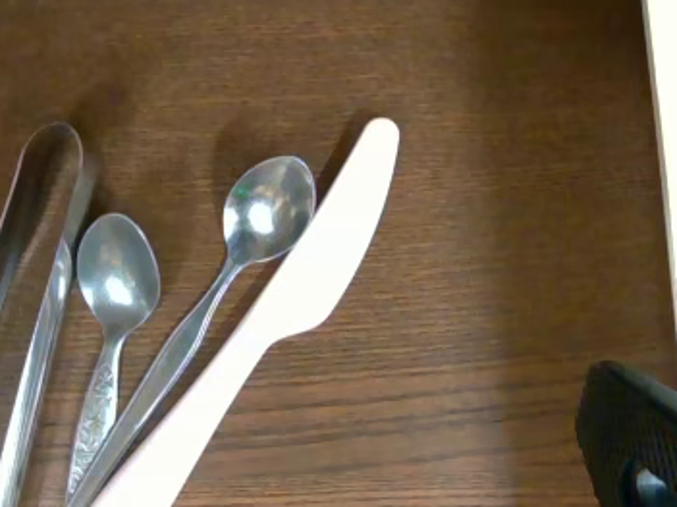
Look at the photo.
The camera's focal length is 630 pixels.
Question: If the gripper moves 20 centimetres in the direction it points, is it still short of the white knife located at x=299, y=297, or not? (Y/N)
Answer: N

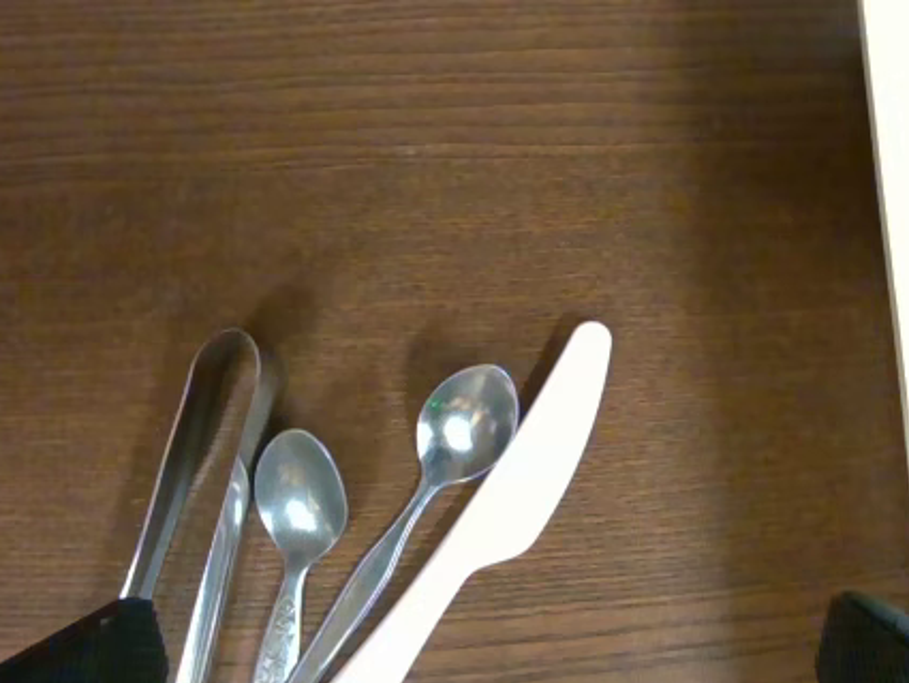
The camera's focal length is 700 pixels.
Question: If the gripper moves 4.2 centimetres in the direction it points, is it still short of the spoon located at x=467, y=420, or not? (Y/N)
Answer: Y

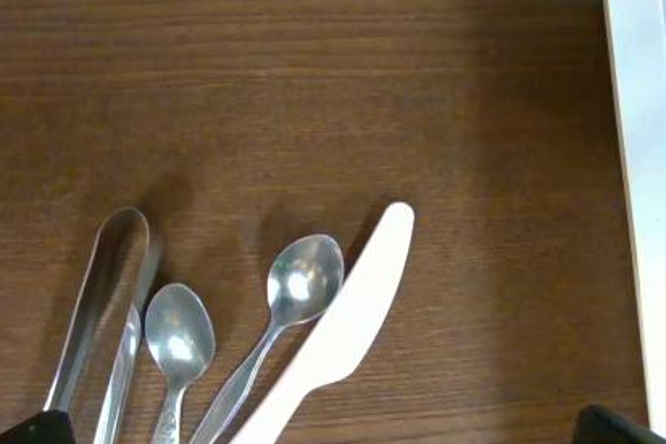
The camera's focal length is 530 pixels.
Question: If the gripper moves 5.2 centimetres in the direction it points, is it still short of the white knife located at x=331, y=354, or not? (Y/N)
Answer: Y

